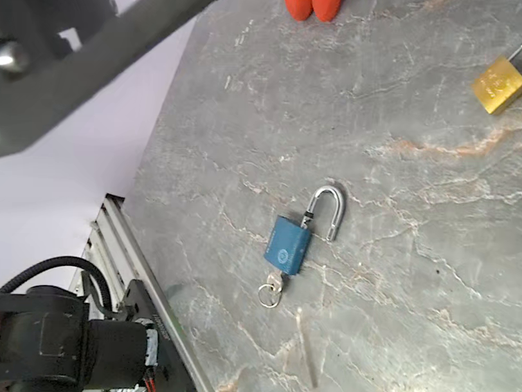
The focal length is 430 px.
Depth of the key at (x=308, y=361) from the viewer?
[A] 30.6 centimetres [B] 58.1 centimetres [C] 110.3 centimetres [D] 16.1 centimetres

[A] 30.6 centimetres

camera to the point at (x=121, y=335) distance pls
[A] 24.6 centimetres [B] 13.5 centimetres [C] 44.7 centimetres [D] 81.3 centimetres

[C] 44.7 centimetres

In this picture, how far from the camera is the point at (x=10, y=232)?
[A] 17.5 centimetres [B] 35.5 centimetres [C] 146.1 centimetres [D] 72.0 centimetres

[D] 72.0 centimetres

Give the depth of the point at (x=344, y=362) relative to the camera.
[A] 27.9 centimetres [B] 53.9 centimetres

[A] 27.9 centimetres

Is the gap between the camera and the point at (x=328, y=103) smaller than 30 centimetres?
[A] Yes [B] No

[B] No

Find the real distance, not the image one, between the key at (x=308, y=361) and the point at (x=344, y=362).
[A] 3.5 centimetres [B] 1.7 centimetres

[A] 3.5 centimetres

